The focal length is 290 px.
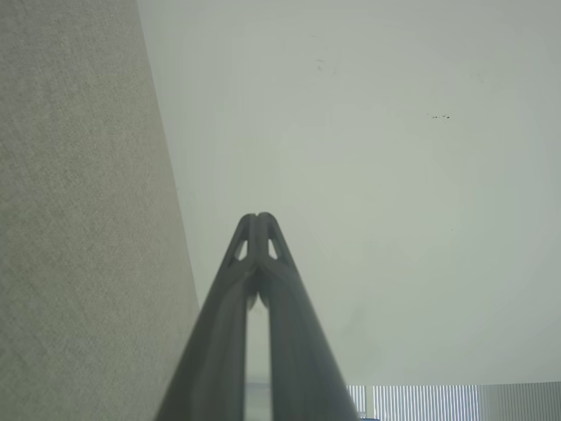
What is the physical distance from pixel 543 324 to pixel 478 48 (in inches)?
31.89

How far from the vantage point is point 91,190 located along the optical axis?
8.44 inches

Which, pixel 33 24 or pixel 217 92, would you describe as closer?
pixel 33 24

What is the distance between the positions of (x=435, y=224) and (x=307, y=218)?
0.961 ft

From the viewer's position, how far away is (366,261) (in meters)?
0.731

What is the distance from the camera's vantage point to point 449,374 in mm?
945

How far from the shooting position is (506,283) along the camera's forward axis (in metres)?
0.759

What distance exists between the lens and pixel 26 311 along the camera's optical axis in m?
0.158

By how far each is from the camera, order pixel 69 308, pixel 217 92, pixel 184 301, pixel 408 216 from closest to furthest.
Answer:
pixel 69 308, pixel 184 301, pixel 217 92, pixel 408 216

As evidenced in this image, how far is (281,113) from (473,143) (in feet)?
1.281

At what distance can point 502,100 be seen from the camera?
0.532 m

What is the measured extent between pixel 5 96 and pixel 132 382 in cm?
27.7

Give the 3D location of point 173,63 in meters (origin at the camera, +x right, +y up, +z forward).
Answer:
(-0.198, 0.272, 0.509)

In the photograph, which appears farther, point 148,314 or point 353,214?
point 353,214

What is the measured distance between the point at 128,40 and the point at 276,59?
30.1cm

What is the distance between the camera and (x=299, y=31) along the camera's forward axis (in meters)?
0.491

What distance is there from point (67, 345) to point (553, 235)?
918mm

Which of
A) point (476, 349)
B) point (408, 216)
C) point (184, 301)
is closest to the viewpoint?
point (184, 301)

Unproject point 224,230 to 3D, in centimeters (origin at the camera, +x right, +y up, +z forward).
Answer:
(-14.5, -5.0, 73.7)

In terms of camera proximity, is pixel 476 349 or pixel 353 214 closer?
pixel 353 214

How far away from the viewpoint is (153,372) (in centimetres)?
33.2

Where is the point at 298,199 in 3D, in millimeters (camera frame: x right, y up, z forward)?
(41, 27, 679)

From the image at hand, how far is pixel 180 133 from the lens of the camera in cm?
58.5
